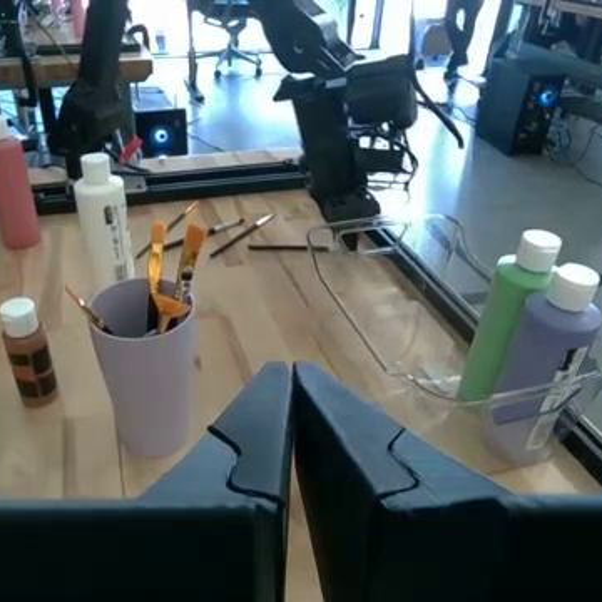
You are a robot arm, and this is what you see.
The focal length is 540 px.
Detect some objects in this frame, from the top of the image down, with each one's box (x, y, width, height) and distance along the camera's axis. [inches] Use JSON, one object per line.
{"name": "paintbrush", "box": [147, 221, 20, 110], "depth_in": 15.9}
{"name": "paintbrush", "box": [172, 224, 35, 77], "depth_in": 15.7}
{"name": "green paint bottle", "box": [458, 229, 104, 172], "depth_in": 15.9}
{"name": "purple paint bottle", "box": [492, 264, 110, 196], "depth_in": 14.3}
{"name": "paintbrush", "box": [154, 293, 38, 41], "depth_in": 15.6}

